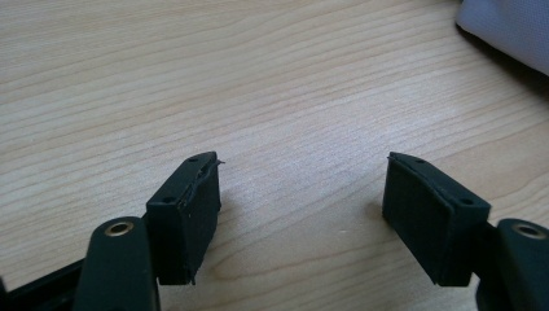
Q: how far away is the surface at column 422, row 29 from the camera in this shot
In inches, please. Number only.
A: 6.4
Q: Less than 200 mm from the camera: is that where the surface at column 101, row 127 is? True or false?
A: True.
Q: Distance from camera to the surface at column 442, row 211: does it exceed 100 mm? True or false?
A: False.
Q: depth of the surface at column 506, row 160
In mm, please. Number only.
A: 118
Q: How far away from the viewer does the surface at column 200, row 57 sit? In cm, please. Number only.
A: 14.9
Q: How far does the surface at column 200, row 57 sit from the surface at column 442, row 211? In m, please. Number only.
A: 0.132
